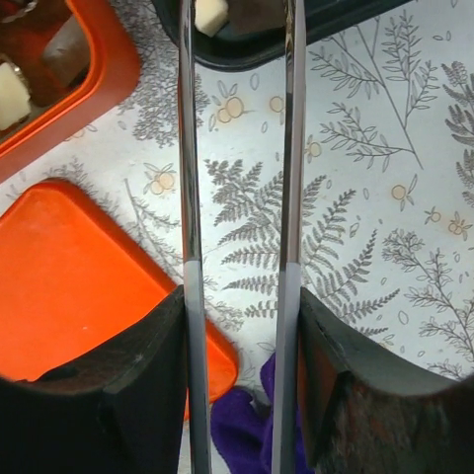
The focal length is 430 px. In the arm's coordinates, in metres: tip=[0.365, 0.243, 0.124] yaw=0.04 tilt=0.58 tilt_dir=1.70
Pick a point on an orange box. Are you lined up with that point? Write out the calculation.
Orange box: at (109, 86)
Where the gripper would land: (256, 215)
Offset right in the image ≈ -0.070 m
Offset up in the image ≈ 0.074 m
Image right, in the arm's axes = (cos(yaw), sin(yaw)) = (cos(0.04), sin(0.04)) = (0.999, 0.040)
Image up, in the arm's axes = (-sin(yaw), cos(yaw)) = (-0.040, 0.999)
Move = offset right * image right + offset up * image up = -0.070 * (0.999, 0.040) + 0.074 * (-0.040, 0.999) = (-0.073, 0.071) m
Goal = tip + move = (0.365, 0.243) + (-0.073, 0.071) = (0.292, 0.314) m
Length of the move = sqrt((-0.073)^2 + 0.071^2) = 0.102 m
Lined up (within 0.02 m)? 0.102 >= 0.02, so no
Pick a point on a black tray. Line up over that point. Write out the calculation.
Black tray: at (233, 53)
Where the gripper would land: (256, 215)
Offset right in the image ≈ -0.010 m
Offset up in the image ≈ 0.089 m
Image right, in the arm's axes = (cos(yaw), sin(yaw)) = (cos(0.04), sin(0.04)) = (0.999, 0.040)
Image up, in the arm's axes = (-sin(yaw), cos(yaw)) = (-0.040, 0.999)
Move = offset right * image right + offset up * image up = -0.010 * (0.999, 0.040) + 0.089 * (-0.040, 0.999) = (-0.014, 0.089) m
Goal = tip + move = (0.365, 0.243) + (-0.014, 0.089) = (0.351, 0.332) m
Length of the move = sqrt((-0.014)^2 + 0.089^2) = 0.090 m
Lined up already (within 0.02 m)? 0.090 >= 0.02, so no
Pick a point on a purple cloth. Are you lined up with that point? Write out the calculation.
Purple cloth: at (242, 429)
Where the gripper would land: (256, 215)
Offset right in the image ≈ -0.010 m
Offset up in the image ≈ -0.150 m
Image right, in the arm's axes = (cos(yaw), sin(yaw)) = (cos(0.04), sin(0.04)) = (0.999, 0.040)
Image up, in the arm's axes = (-sin(yaw), cos(yaw)) = (-0.040, 0.999)
Move = offset right * image right + offset up * image up = -0.010 * (0.999, 0.040) + (-0.150) * (-0.040, 0.999) = (-0.004, -0.150) m
Goal = tip + move = (0.365, 0.243) + (-0.004, -0.150) = (0.361, 0.093) m
Length of the move = sqrt((-0.004)^2 + (-0.150)^2) = 0.150 m
Lined up (within 0.02 m)? 0.150 >= 0.02, so no
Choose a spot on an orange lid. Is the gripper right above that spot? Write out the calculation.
Orange lid: at (56, 281)
Where the gripper would land: (256, 215)
Offset right in the image ≈ -0.131 m
Offset up in the image ≈ -0.044 m
Image right, in the arm's axes = (cos(yaw), sin(yaw)) = (cos(0.04), sin(0.04)) = (0.999, 0.040)
Image up, in the arm's axes = (-sin(yaw), cos(yaw)) = (-0.040, 0.999)
Move = offset right * image right + offset up * image up = -0.131 * (0.999, 0.040) + (-0.044) * (-0.040, 0.999) = (-0.129, -0.049) m
Goal = tip + move = (0.365, 0.243) + (-0.129, -0.049) = (0.236, 0.194) m
Length of the move = sqrt((-0.129)^2 + (-0.049)^2) = 0.138 m
Lined up (within 0.02 m)? 0.138 >= 0.02, so no
